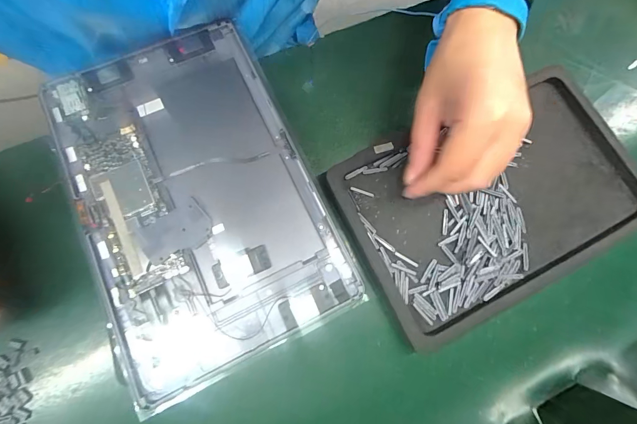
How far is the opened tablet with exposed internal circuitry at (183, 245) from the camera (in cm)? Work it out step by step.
Endpoints: (108, 64), (254, 354)
True size ~ 25.0 cm
Size in pixels = sqrt((254 - 108)**2 + (354 - 64)**2) = 325 px
Focal length ~ 330 px
Depth = focal length * true size / size in pixels = 330 * 25.0 / 325 = 25.4 cm
